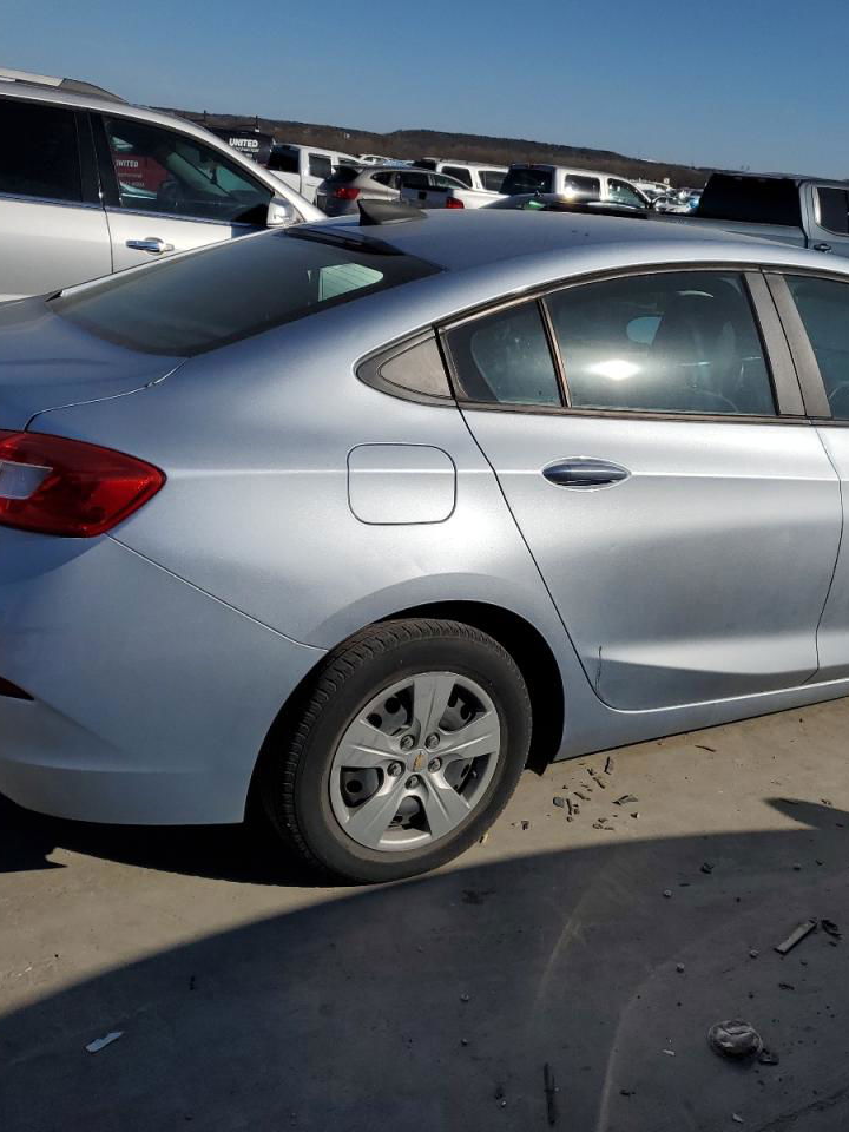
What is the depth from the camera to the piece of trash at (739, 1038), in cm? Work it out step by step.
Edges: (707, 1041), (763, 1041)
Real span parallel to the image plane: about 12.1 cm
Span in the image = 763 - 707 = 56 px
Focal length: about 1300 px
Depth = focal length * real span / span in the image = 1300 * 12.1 / 56 = 280.9 cm
